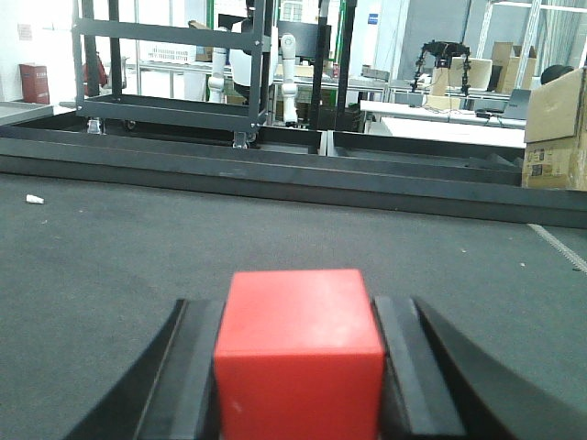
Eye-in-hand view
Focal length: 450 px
(1) Please tell me the depth of the white scrap near (x=34, y=199) as seen from the camera.
Solution: ~88 centimetres
(2) I want to know how far the worktop near (x=459, y=247) is from the camera.
Solution: ~83 centimetres
(3) What's the distance to the magnetic block near (x=300, y=362) from the camera position?
Solution: ~9 centimetres
(4) Going by depth from the camera, is point (x=430, y=112) the nearer one relative to point (x=258, y=333)?
Solution: No
(5) Compare the depth of point (x=560, y=104) and point (x=564, y=395); which is closer to the camera?
Solution: Point (x=564, y=395)
(6) What's the camera's distance to point (x=459, y=165)?
Solution: ~173 centimetres
(7) How distant is the white scrap near (x=34, y=199) from point (x=459, y=165)?
Solution: ~142 centimetres
